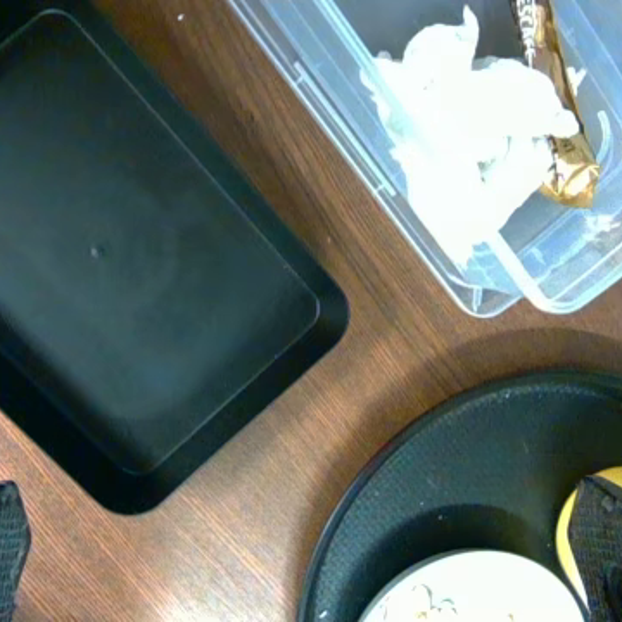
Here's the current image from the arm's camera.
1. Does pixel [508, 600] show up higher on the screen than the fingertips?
No.
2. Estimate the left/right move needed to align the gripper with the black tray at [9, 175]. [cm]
Probably 17.6 centimetres to the left.
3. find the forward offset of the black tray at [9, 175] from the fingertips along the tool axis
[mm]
264 millimetres or so.
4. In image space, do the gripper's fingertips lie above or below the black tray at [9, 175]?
In the picture, the gripper's fingertips are below the black tray at [9, 175].
